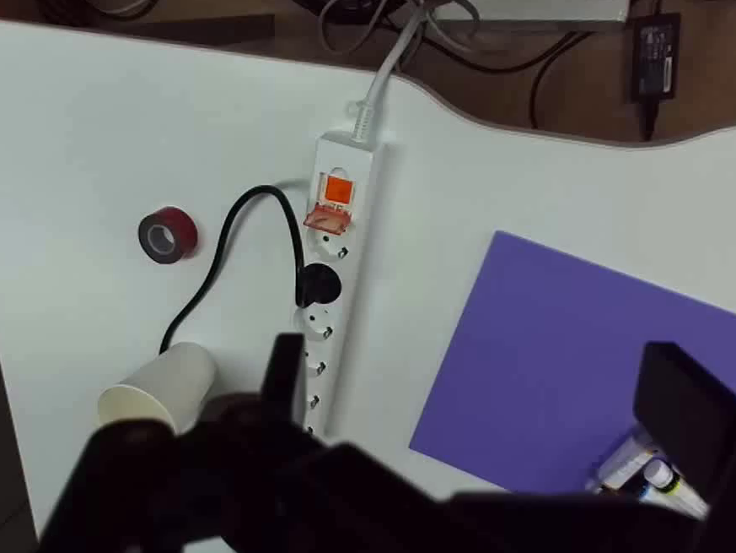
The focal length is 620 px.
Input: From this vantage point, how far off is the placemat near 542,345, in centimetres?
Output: 55.4 cm.
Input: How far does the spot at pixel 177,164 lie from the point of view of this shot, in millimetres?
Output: 576 mm.
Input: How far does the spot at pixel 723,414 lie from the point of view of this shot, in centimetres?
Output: 12.6 cm.
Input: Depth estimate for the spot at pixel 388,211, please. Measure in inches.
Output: 21.3 in.
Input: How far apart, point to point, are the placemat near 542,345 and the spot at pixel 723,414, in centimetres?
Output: 43.7 cm.
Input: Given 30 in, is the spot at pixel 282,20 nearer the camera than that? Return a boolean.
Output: False
